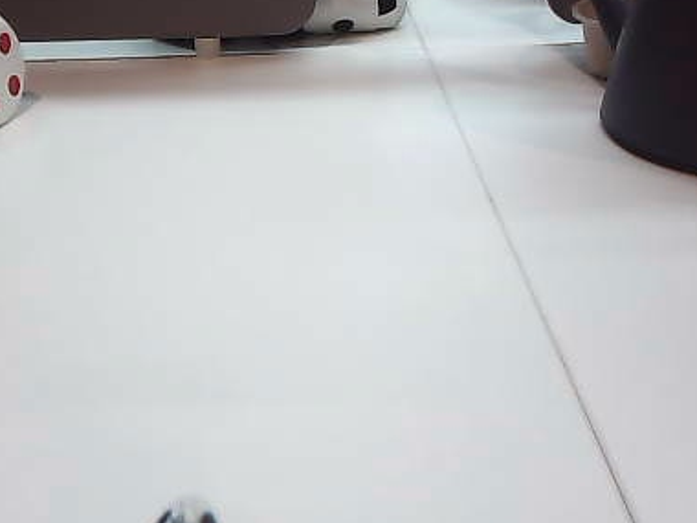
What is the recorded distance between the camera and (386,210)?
0.499 metres

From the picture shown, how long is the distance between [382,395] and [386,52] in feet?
1.535

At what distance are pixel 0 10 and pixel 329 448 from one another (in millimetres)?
561

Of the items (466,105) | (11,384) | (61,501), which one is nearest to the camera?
(61,501)

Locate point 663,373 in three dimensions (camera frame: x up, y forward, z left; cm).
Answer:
(-4.7, 37.6, -13.2)

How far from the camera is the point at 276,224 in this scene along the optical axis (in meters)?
0.483

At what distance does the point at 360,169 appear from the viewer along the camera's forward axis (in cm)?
54.6

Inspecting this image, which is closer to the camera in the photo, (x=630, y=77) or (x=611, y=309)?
(x=611, y=309)

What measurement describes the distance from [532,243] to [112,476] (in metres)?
0.260

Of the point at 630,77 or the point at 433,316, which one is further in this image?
the point at 630,77

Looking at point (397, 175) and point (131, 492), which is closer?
point (131, 492)

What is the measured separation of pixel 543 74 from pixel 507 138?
14.2 cm

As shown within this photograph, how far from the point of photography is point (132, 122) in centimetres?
61.9

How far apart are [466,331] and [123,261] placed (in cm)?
18.6

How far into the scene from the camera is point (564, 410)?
35.4cm

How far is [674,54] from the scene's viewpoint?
528 mm

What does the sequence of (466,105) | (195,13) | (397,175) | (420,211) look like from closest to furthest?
(420,211), (397,175), (466,105), (195,13)

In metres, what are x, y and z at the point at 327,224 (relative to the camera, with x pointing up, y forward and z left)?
(0.021, 0.483, 0.012)

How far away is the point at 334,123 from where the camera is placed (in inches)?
24.19

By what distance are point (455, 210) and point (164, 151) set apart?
21.0 cm

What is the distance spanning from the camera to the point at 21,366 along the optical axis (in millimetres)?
371

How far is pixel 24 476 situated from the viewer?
315mm

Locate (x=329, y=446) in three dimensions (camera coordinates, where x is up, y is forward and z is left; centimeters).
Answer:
(-7.2, 33.3, 0.8)
